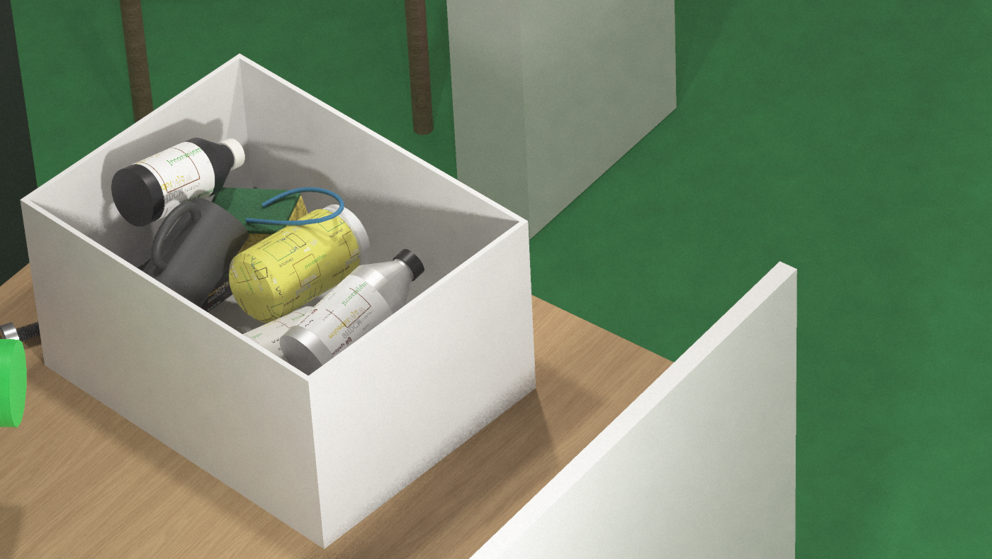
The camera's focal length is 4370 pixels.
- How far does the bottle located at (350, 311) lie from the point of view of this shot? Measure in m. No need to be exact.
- 4.2 metres
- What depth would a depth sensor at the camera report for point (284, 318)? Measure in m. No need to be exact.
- 4.3 metres
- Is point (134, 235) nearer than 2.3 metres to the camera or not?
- no
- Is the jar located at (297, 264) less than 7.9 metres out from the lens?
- yes
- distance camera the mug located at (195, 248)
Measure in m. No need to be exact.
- 4.3 metres
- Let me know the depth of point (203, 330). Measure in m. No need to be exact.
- 4.2 metres
